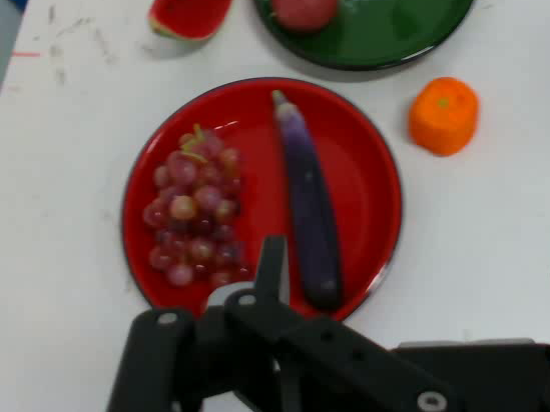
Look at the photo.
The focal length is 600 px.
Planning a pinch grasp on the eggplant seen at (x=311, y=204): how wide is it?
3.4 cm
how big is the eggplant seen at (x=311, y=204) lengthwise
18.1 cm
